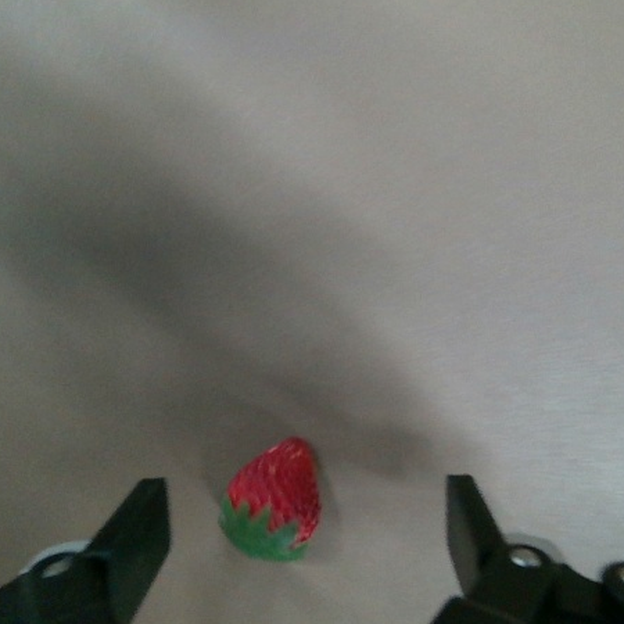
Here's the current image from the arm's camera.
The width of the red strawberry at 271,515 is 1.1 inches.
